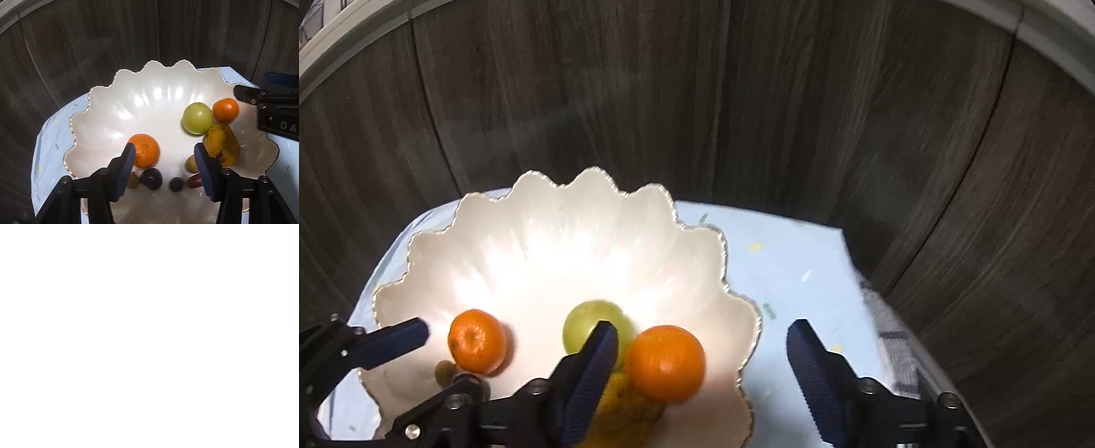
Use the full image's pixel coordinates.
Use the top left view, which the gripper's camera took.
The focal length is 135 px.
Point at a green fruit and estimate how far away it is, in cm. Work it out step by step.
Pixel: (197, 118)
Edge pixels: (197, 102), (197, 134)
Size in pixels = 134 − 102 = 32 px
Physical size ≈ 4.8 cm
Depth = focal length × physical size ÷ size in pixels = 135 × 4.8 ÷ 32 = 20.2 cm
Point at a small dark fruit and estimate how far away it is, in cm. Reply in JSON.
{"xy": [176, 184], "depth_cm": 15.4}
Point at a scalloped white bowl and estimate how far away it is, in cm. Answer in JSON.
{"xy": [127, 103], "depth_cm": 23.3}
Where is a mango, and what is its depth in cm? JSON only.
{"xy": [222, 146], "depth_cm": 15.8}
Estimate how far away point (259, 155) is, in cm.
14.0
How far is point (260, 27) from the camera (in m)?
0.238
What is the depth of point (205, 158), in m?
0.091
